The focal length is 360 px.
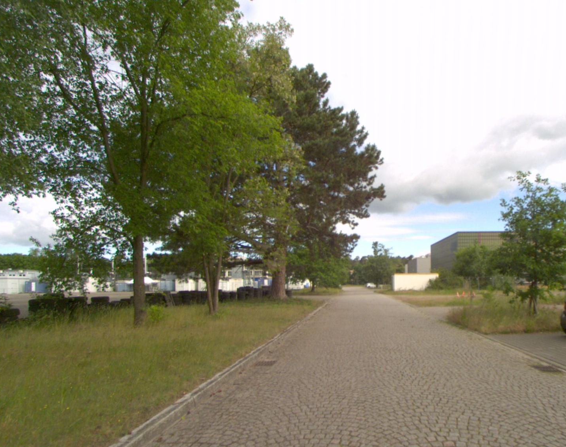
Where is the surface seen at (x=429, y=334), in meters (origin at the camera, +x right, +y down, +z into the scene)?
(4.74, 3.55, 10.56)

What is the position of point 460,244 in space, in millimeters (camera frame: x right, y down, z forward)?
(31511, 3342, 59043)

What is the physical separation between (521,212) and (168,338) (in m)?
12.0

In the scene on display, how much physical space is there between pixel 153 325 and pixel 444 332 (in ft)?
30.3

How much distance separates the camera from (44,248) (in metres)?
13.5

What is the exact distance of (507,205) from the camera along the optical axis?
12.1 m

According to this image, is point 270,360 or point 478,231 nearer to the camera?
point 270,360

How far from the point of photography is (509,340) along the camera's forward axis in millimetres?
9082

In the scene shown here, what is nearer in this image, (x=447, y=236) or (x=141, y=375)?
(x=141, y=375)

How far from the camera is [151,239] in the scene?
12341 millimetres

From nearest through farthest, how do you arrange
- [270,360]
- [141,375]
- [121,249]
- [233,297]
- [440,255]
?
[141,375] → [270,360] → [121,249] → [233,297] → [440,255]

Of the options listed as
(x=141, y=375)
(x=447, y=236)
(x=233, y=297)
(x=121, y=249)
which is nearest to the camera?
(x=141, y=375)

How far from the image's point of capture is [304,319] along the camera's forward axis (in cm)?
1550

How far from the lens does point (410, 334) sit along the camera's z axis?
10.8 m

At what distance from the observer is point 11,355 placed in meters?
7.61

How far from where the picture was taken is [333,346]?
912cm

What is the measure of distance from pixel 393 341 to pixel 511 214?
736 centimetres

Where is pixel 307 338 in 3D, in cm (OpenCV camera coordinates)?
(80, 361, 1105)

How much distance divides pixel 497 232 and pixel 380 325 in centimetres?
5647

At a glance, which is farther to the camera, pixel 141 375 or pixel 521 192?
pixel 521 192

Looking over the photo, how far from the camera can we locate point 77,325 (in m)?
12.0

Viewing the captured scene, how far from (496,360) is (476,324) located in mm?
4277

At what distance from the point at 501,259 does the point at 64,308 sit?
1564 cm
